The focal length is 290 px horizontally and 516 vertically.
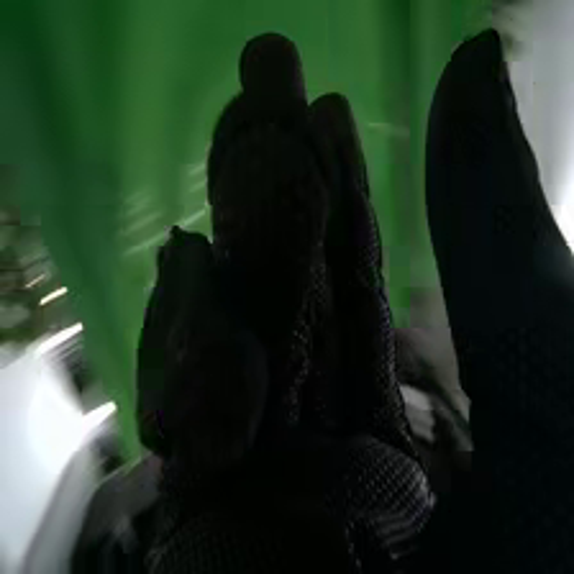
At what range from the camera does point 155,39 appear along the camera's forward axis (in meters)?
1.09

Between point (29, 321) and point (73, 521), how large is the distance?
113.1cm

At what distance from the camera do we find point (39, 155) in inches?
43.97

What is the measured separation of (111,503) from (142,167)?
94.07 inches

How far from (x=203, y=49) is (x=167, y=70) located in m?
0.15

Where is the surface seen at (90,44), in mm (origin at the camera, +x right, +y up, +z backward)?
(-745, 506, -1074)

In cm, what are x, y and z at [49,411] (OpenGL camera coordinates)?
(-224.4, -66.5, -268.3)

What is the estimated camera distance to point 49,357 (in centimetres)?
277.9

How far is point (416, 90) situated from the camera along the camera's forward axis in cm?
125.1

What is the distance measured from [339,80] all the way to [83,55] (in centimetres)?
99.9

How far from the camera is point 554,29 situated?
7.023ft

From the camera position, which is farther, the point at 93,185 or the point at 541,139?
the point at 541,139

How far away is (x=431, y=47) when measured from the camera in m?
1.21

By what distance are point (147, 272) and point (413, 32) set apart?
1277 mm

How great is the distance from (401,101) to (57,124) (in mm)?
1405

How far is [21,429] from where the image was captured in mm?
2412

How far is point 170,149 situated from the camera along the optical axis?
1189 mm

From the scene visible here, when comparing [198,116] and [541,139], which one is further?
[541,139]

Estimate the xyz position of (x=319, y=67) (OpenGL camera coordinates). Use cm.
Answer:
(12.1, 50.8, -120.1)

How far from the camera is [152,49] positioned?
3.596 ft
